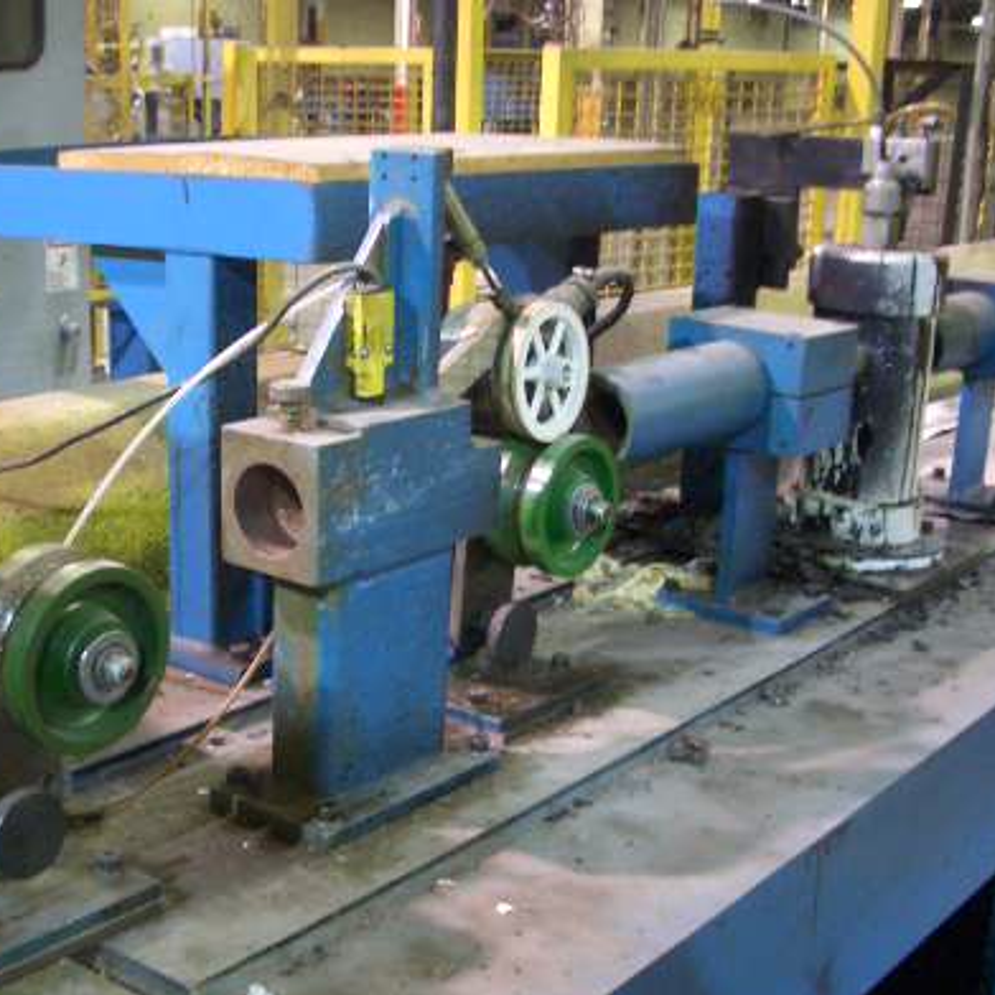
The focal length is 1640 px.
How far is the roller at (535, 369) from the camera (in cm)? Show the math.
Edges: (541, 296), (541, 444)
Physical span ≈ 19.7 cm
Apparent span = 444 − 296 = 148 px
Depth = focal length × physical span ÷ apparent span = 1640 × 19.7 ÷ 148 = 218.3 cm
